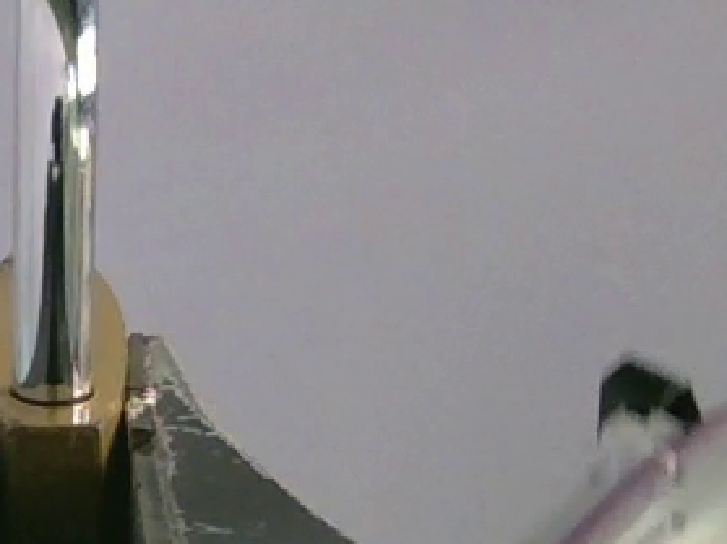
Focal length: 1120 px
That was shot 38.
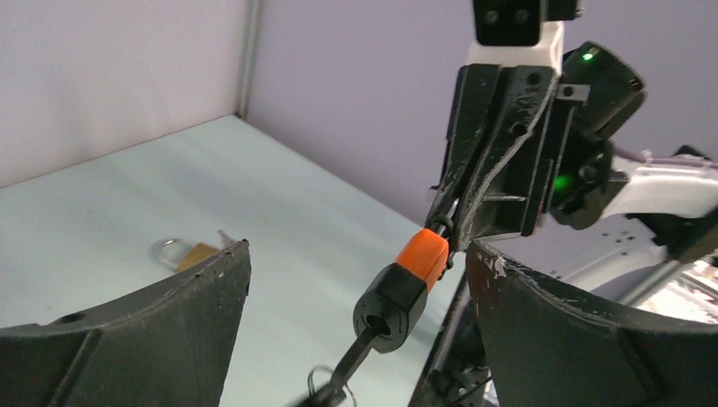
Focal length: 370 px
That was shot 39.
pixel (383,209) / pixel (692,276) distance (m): 0.903
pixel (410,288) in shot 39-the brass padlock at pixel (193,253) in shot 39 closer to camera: pixel (410,288) in shot 39
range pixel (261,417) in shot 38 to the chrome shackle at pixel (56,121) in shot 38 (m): 0.751
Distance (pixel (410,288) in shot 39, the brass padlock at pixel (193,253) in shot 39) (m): 0.530
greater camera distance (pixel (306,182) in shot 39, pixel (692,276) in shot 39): pixel (692,276) in shot 39
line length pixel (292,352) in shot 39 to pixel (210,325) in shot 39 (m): 0.447
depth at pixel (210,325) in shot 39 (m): 0.108
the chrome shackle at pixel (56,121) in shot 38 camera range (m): 0.099
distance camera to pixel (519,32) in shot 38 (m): 0.806
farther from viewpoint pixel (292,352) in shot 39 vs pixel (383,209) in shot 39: pixel (383,209) in shot 39
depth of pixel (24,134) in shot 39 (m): 0.577
